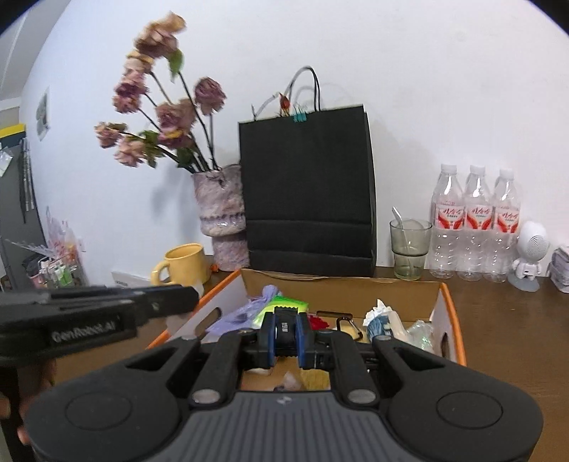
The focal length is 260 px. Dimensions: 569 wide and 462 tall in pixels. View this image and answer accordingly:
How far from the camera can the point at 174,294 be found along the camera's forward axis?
0.159 metres

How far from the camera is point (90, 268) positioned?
4.299 ft

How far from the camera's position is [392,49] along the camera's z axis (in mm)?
369

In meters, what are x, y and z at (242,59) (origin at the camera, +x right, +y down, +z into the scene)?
(-0.103, -0.471, 0.500)

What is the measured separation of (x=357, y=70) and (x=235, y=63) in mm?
295

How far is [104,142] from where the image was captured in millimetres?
492

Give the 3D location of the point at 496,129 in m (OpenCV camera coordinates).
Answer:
(0.407, -0.244, 0.345)

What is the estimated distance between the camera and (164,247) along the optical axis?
87.7cm

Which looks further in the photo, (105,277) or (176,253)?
(105,277)

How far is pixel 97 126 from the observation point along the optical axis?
1.545 ft

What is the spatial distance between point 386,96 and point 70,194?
1.611 m

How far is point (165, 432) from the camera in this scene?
0.040 metres

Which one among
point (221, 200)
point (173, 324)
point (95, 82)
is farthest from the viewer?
point (95, 82)

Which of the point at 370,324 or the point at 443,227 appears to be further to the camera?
the point at 443,227

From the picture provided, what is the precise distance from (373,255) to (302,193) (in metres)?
0.168

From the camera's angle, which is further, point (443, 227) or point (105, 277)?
point (105, 277)

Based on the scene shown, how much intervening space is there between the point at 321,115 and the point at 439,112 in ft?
0.776

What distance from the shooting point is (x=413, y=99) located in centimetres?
40.1

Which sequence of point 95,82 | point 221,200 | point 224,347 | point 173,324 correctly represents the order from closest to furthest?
1. point 224,347
2. point 173,324
3. point 221,200
4. point 95,82

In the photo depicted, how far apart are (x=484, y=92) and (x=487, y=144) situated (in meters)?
0.108

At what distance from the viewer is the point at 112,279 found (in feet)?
3.910

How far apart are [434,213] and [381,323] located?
0.295 metres

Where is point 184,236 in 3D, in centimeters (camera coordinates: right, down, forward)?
(-32.5, -6.2, 80.6)
